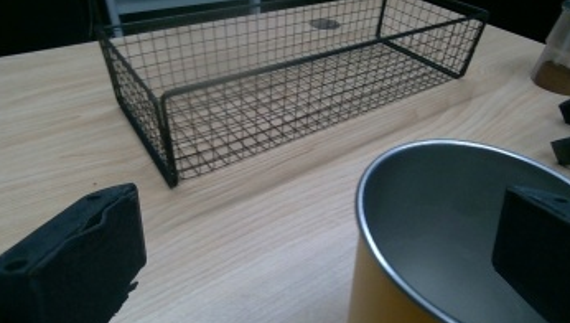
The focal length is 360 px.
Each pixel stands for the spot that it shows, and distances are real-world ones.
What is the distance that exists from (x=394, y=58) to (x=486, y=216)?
0.368 meters

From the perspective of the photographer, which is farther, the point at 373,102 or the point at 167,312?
the point at 373,102

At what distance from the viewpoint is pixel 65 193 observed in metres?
0.262

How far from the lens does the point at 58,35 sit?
1.473m

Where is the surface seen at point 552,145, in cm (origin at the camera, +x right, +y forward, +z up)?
(23.6, 31.6, 1.4)

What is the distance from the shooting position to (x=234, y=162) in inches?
11.80

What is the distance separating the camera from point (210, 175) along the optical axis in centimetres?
28.5

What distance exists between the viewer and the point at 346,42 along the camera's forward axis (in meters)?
0.515

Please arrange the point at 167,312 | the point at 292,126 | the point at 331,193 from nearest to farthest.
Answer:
1. the point at 167,312
2. the point at 331,193
3. the point at 292,126

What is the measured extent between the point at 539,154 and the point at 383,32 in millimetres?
305

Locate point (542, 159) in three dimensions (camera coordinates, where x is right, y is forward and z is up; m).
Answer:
(0.234, 0.325, 0.002)

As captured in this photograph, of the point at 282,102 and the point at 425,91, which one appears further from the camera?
the point at 425,91

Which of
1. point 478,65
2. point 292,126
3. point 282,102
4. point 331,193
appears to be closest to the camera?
point 331,193

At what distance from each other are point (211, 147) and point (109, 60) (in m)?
0.126

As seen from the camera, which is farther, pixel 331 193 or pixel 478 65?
pixel 478 65

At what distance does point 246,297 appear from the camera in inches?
8.19

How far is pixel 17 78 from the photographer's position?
38.8 cm

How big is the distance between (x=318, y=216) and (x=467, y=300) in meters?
0.113

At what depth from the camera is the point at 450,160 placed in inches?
5.82

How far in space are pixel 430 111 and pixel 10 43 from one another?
182.9cm

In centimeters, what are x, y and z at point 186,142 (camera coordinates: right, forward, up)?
(-8.7, 31.5, 1.7)

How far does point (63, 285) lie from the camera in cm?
5.9

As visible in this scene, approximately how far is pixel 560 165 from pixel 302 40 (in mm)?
343
